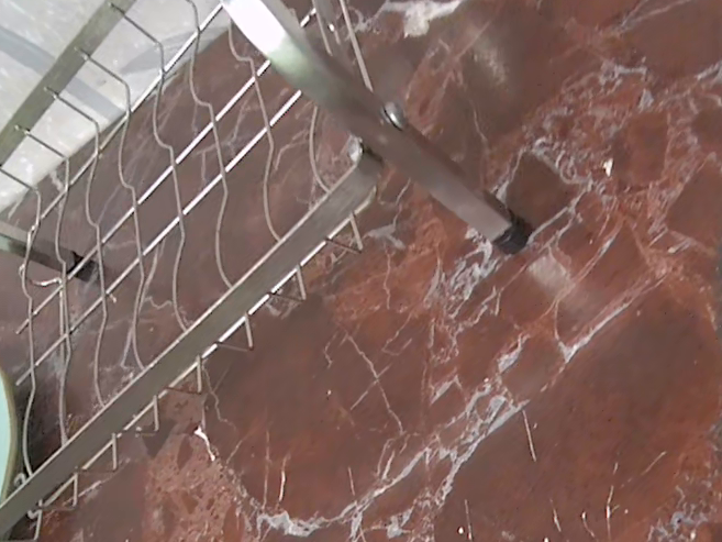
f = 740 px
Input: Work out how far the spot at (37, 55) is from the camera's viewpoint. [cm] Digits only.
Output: 67.5
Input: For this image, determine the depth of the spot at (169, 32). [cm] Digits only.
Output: 63.3
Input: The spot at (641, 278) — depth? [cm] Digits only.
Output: 27.1
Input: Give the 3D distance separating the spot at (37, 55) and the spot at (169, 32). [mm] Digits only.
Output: 112
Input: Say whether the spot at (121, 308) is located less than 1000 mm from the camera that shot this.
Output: yes
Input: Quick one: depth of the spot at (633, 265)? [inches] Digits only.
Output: 10.8
